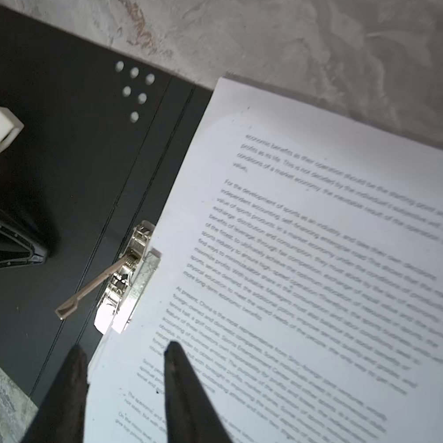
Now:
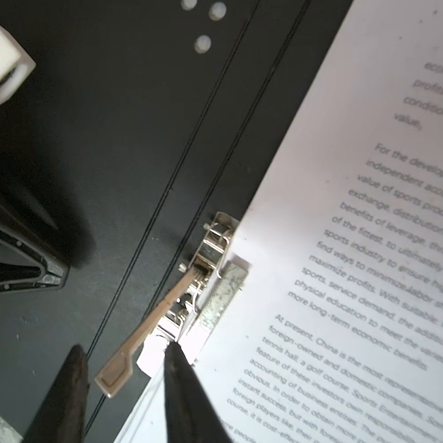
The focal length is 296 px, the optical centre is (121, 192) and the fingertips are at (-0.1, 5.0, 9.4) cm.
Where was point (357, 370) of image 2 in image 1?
[223, 322]
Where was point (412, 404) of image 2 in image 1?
[255, 344]
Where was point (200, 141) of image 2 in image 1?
[132, 175]
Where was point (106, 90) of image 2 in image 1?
[75, 143]
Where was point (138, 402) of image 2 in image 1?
[95, 352]
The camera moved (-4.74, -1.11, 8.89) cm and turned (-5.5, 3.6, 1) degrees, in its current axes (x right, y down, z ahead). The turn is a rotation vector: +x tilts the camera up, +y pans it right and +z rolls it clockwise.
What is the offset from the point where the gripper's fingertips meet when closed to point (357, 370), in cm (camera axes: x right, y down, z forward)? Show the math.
In image 1: (223, 322)
Lens distortion: small
With the camera's turn undone = (223, 322) rotated by (5.5, -3.6, -1) degrees = (201, 286)
Shift in x = 201 - 357 = -156 px
Pixels from centre = 201 - 121 = 80 px
Depth = (focal length · move right - pixels from centre · move ahead) / shift = (296 · (-4.74) - 80 · 8.89) / (-156) = (-1403.04 - 711.2) / (-156) = -2114.24 / (-156) = 13.6 cm
Right of the camera ≈ 11.0 cm
Down from the camera ≈ 7.8 cm
From the fingertips = (right, down, depth) - fingertips = (11.0, 7.8, 13.6) - (-0.1, 5.0, 9.4) = (11.1, 2.8, 4.2) cm
Between the fingers? no
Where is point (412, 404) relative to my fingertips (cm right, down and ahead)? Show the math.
In image 1: (255, 344)
Lens distortion: small
With the camera's turn undone = (255, 344) rotated by (5.5, -3.6, -1) degrees = (230, 304)
Shift in x = 230 - 412 = -182 px
Pixels from centre = 230 - 121 = 109 px
Depth = (focal length · move right - pixels from centre · move ahead) / shift = (296 · (-4.74) - 109 · 8.89) / (-182) = (-1403.04 - 969.01) / (-182) = -2372.05 / (-182) = 13.0 cm
Right of the camera ≈ 12.9 cm
Down from the camera ≈ 8.8 cm
From the fingertips = (right, down, depth) - fingertips = (12.9, 8.8, 13.0) - (-0.1, 5.0, 9.4) = (13.0, 3.8, 3.6) cm
Between the fingers? no
